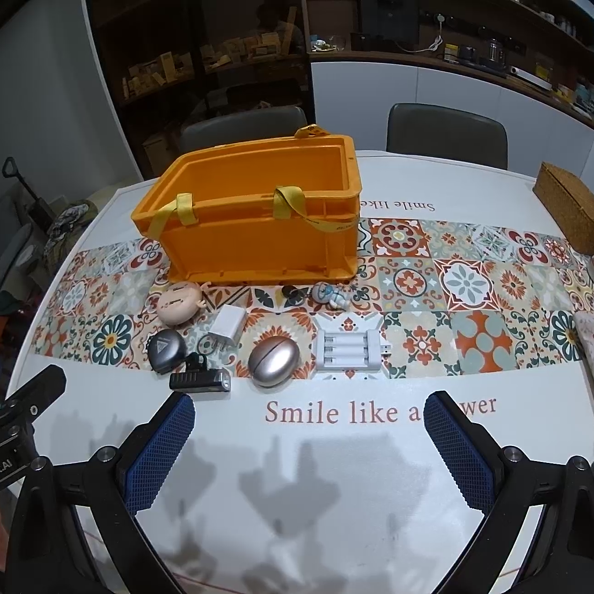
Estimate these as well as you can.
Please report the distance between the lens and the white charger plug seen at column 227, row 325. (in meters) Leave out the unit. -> 0.343
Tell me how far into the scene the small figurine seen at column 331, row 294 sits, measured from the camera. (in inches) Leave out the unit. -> 14.2
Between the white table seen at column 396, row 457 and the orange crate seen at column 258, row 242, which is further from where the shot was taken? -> orange crate
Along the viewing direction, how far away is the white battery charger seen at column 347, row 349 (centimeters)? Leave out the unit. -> 32.9
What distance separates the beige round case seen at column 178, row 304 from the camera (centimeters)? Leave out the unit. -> 34.9
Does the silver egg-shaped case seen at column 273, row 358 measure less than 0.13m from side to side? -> Yes
